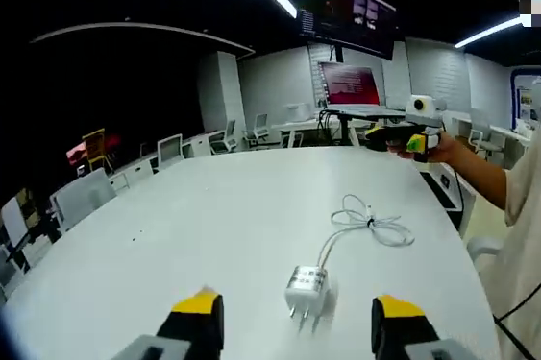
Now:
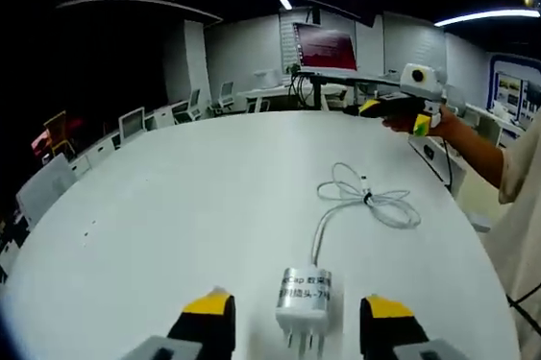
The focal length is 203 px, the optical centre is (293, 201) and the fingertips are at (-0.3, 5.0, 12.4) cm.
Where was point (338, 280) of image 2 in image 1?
[335, 282]
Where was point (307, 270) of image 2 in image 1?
[311, 268]
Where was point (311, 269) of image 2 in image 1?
[315, 267]
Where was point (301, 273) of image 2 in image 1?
[306, 268]
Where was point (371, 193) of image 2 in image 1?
[373, 219]
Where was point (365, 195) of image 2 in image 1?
[368, 220]
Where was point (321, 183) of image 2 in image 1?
[334, 212]
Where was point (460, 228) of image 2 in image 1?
[453, 246]
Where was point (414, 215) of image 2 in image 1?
[409, 236]
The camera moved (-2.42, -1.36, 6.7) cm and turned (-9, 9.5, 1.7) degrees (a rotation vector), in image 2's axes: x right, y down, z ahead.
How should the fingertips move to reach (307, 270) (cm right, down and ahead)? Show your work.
Match in image 1: (311, 268)
Lens distortion: small
Without the rotation = (311, 268) rotated by (9, -9.5, -1.7) degrees = (279, 234)
Shift in y = 234 - 270 = -36 px
Pixels from centre = 234 - 201 = 33 px
Depth = (focal length * move down - pixels from centre * move ahead) / shift = (203 * (-1.36) - 33 * 6.7) / (-36) = (-276.08 - 221.1) / (-36) = -497.18 / (-36) = 13.8 cm
Right of the camera ~ 1.0 cm
Down from the camera ~ 4.9 cm
Offset = (right, down, depth) - fingertips = (1.0, 4.9, 13.8) - (-0.3, 5.0, 12.4) = (1.3, -0.1, 1.4) cm
If I closed now, would that point be between the fingertips? maybe
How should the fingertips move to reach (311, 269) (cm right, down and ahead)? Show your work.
Match in image 1: (315, 267)
Lens distortion: small
Without the rotation = (315, 267) rotated by (9, -9.5, -1.7) degrees = (282, 233)
Shift in y = 233 - 269 = -36 px
Pixels from centre = 233 - 201 = 32 px
Depth = (focal length * move down - pixels from centre * move ahead) / shift = (203 * (-1.36) - 32 * 6.7) / (-36) = (-276.08 - 214.4) / (-36) = -490.48 / (-36) = 13.6 cm
Right of the camera ~ 1.3 cm
Down from the camera ~ 4.7 cm
Offset = (right, down, depth) - fingertips = (1.3, 4.7, 13.6) - (-0.3, 5.0, 12.4) = (1.6, -0.3, 1.2) cm
If I closed now, would that point be between the fingertips? maybe
